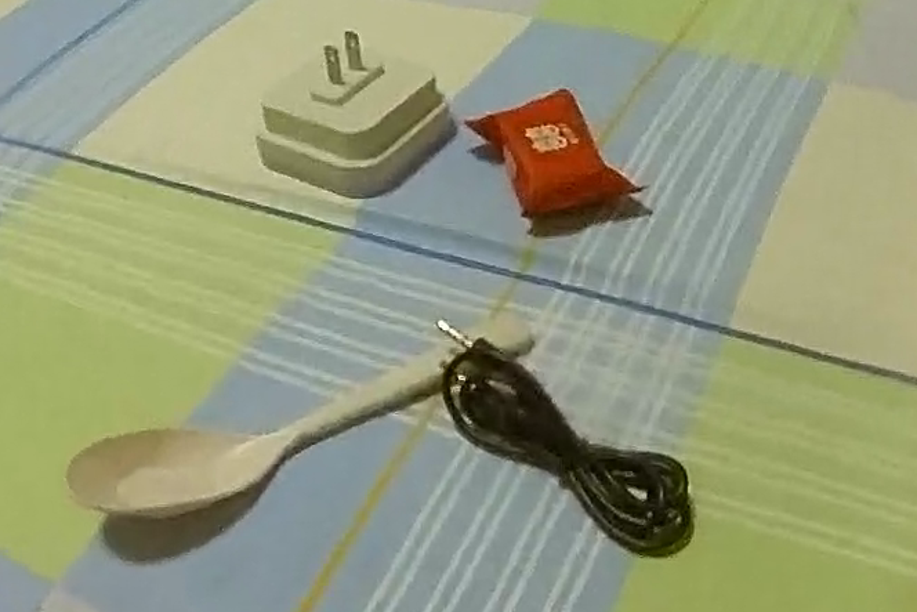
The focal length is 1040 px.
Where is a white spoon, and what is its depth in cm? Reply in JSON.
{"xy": [163, 473], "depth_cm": 29.6}
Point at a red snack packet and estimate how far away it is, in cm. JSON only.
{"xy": [554, 167], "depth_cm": 36.6}
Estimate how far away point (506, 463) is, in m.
0.303
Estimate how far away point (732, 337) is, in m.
0.332
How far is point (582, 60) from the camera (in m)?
0.450
